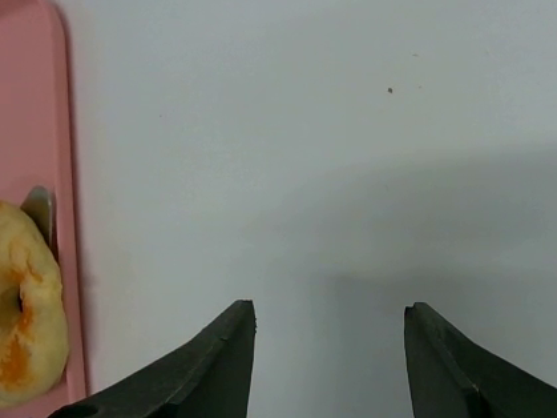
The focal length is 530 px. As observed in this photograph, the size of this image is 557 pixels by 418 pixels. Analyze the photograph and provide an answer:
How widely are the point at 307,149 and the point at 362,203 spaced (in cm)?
3.4

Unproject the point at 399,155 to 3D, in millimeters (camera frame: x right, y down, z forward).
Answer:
(47, -21, 199)

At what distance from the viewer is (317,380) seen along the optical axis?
214mm

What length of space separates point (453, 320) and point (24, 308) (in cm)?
21.8

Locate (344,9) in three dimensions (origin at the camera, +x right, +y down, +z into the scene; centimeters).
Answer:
(2.7, -8.1, 21.6)

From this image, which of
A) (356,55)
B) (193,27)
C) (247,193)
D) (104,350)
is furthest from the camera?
(104,350)

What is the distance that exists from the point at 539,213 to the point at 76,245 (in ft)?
0.792

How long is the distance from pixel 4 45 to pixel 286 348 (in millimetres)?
261

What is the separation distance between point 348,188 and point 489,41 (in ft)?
0.246

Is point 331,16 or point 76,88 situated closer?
point 331,16

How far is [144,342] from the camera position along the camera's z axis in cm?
27.1

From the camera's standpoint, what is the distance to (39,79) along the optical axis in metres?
0.323

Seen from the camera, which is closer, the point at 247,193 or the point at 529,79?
the point at 529,79

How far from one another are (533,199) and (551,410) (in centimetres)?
11.8

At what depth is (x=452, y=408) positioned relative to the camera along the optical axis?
0.088 m

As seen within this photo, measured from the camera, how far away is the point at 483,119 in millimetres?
182

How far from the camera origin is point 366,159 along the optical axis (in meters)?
0.207

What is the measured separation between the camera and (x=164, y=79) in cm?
27.1

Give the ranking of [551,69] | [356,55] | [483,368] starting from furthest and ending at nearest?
[356,55] → [551,69] → [483,368]

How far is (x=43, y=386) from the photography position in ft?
0.903

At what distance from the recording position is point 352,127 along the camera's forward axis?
211mm

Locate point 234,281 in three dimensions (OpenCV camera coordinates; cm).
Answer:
(-2.0, 3.3, 24.1)

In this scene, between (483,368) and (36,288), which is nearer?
(483,368)
